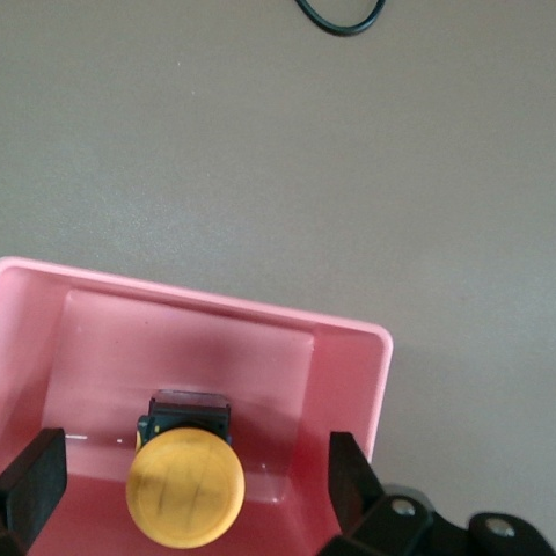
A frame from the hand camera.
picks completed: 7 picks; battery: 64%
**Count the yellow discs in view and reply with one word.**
One

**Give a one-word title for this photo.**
Gripper

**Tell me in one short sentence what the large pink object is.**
It is a pink plastic bin.

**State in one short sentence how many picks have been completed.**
7 picks have been completed.

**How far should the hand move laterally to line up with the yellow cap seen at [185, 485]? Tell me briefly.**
Roughly 0.4 cm left for the yellow cap seen at [185, 485].

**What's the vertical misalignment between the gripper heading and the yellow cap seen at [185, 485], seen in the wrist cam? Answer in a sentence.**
Shift 0.4 cm down to line up.

